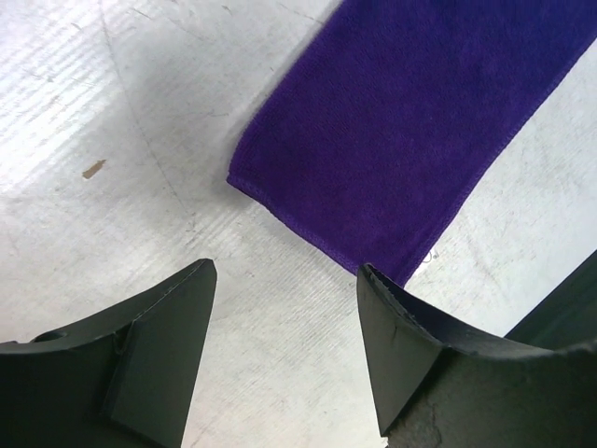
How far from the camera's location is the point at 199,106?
17.7 cm

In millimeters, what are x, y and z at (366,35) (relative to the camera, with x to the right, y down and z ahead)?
(36, -100, 189)

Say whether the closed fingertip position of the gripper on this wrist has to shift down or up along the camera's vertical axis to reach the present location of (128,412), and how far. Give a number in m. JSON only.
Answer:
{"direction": "down", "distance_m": 0.022}

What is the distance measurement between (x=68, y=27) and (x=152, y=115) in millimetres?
45

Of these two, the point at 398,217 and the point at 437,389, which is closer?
the point at 437,389

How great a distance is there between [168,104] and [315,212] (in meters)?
0.098

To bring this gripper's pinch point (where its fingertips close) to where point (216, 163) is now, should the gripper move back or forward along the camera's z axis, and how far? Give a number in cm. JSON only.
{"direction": "forward", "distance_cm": 4.1}

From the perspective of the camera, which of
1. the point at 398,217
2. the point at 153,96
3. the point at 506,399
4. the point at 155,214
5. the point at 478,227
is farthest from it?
the point at 478,227

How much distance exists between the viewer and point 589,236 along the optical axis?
338 mm

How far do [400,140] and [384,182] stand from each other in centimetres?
2.7

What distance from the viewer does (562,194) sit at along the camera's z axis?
301 mm

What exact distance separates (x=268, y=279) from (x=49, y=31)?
0.161 metres

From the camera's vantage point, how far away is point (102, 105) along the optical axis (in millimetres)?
163

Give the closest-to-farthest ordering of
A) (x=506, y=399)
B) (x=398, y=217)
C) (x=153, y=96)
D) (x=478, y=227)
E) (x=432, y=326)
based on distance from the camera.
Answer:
1. (x=506, y=399)
2. (x=432, y=326)
3. (x=153, y=96)
4. (x=398, y=217)
5. (x=478, y=227)

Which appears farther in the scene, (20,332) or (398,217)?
(398,217)

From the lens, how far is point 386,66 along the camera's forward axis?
19.9cm

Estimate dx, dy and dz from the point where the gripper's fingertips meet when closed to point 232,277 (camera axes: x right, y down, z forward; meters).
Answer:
(-0.033, 0.012, 0.069)

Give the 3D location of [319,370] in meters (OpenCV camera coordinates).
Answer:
(0.017, 0.106, 0.274)

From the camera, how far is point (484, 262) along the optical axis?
29.7cm

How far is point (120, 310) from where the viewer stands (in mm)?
92

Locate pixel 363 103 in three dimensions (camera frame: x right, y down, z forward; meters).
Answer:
(0.037, -0.069, 0.202)

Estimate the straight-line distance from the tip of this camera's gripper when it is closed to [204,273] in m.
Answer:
0.032

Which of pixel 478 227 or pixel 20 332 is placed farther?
pixel 478 227

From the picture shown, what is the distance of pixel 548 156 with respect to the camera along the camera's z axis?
0.278m

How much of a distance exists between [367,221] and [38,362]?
0.200 m

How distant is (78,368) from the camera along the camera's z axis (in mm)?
60

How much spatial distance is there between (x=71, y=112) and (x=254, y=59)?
86 mm
